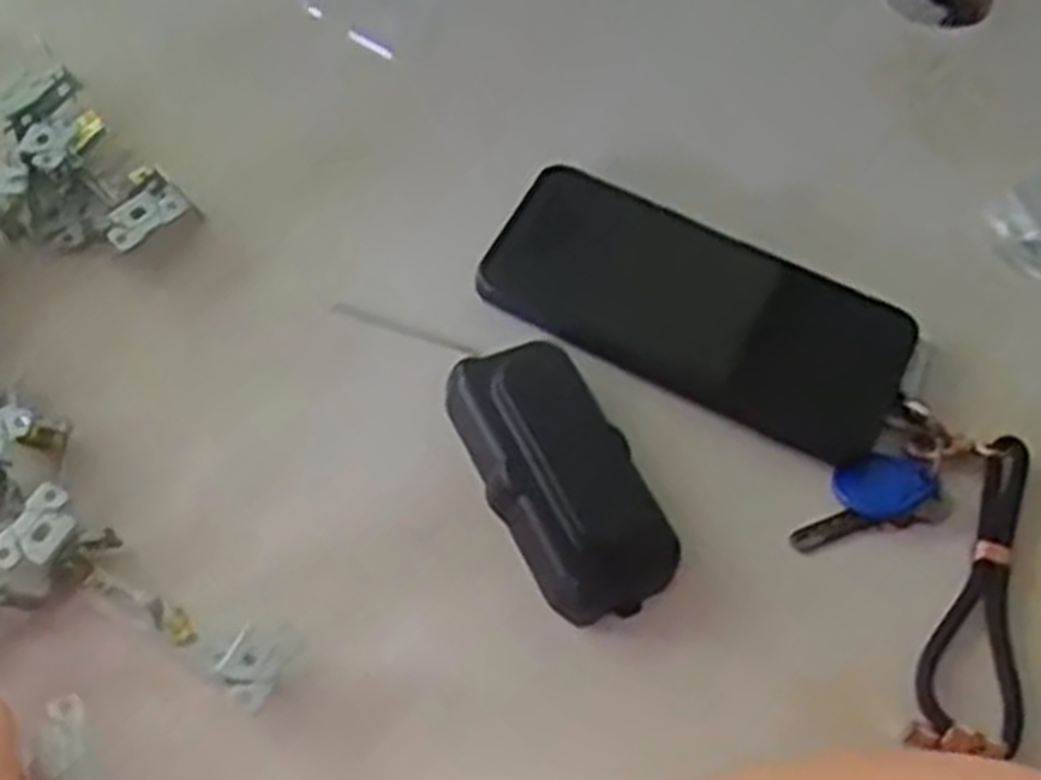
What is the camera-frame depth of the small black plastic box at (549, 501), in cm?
43.3
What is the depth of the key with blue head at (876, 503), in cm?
44.0
